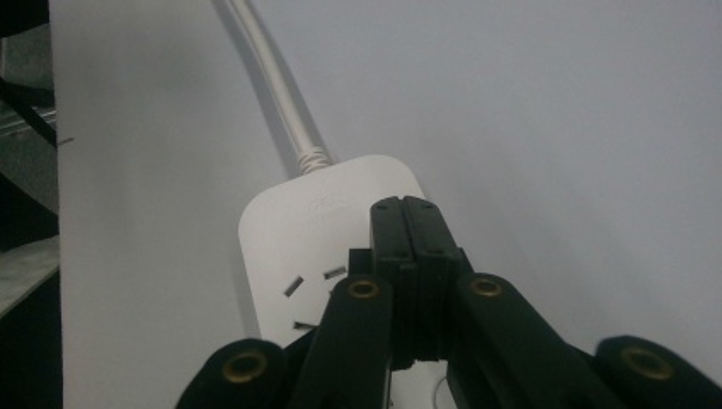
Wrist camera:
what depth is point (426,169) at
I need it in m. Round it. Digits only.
0.17
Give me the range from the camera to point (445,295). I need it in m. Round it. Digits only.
0.07
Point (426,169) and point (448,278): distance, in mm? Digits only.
106
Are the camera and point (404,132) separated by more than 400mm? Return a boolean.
false
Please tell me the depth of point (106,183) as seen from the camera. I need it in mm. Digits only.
181
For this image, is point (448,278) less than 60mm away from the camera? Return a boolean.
false
